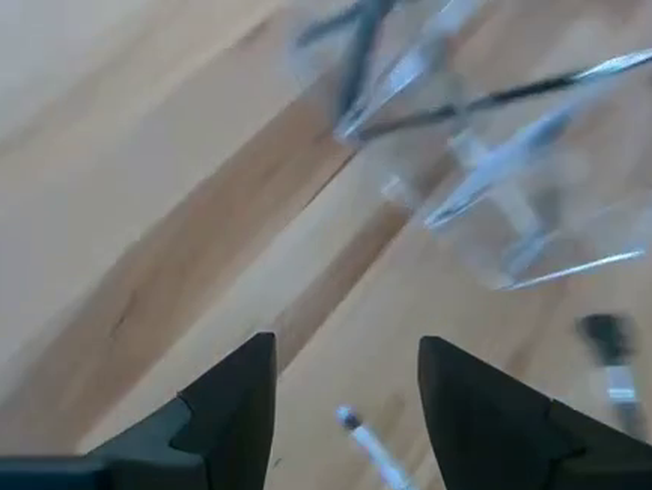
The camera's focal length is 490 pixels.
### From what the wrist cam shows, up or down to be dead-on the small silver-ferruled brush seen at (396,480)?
Down.

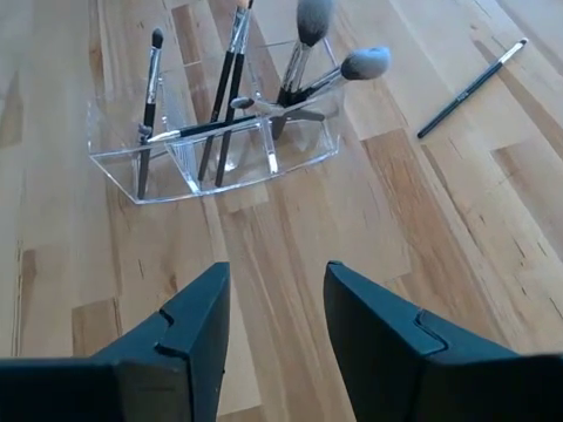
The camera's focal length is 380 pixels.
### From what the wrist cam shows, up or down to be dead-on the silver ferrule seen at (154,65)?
Up.

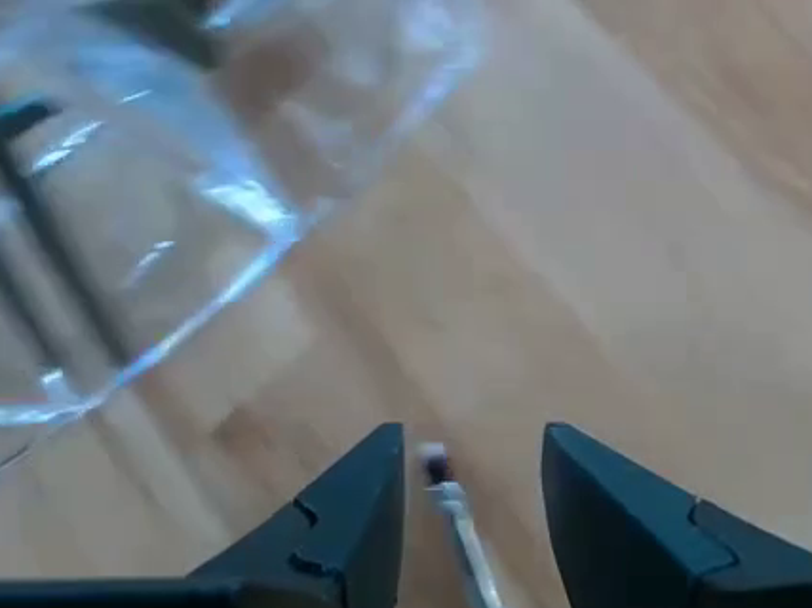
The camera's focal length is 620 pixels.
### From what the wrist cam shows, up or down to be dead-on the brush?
Down.

